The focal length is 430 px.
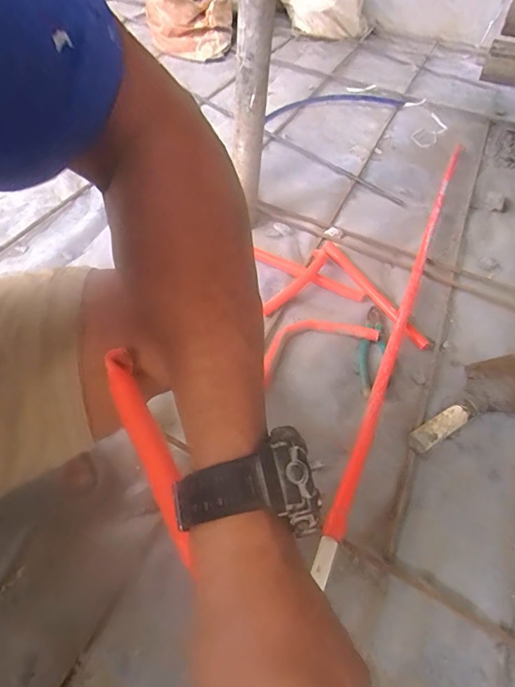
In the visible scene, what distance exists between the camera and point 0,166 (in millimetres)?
211

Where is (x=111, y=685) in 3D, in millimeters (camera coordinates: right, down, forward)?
(-162, 380, 483)

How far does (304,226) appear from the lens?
1.00 m

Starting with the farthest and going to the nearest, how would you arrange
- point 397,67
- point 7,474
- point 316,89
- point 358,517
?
point 397,67 → point 316,89 → point 358,517 → point 7,474

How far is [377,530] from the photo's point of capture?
0.60 meters

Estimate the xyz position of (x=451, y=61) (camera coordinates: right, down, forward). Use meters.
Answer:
(0.798, -1.162, 1.785)

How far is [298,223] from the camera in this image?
3.303 ft

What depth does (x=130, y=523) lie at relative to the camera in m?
0.60

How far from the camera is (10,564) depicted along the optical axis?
554 millimetres

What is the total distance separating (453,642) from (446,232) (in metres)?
0.89

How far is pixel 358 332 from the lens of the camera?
78.7 cm

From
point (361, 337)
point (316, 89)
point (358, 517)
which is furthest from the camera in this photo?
point (316, 89)

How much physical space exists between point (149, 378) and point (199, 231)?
0.495 feet

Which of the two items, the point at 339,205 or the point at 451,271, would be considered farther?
the point at 339,205

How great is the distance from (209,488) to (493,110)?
1.76 m

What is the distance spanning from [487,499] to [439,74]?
179.4 cm

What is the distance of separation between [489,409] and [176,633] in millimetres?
595

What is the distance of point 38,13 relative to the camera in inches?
7.26

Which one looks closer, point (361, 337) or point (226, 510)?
point (226, 510)

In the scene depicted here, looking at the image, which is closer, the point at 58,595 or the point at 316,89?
the point at 58,595

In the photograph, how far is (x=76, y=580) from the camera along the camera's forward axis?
0.55m

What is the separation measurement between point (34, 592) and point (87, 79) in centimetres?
58.2

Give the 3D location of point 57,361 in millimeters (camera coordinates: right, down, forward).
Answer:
(-148, 14, 322)
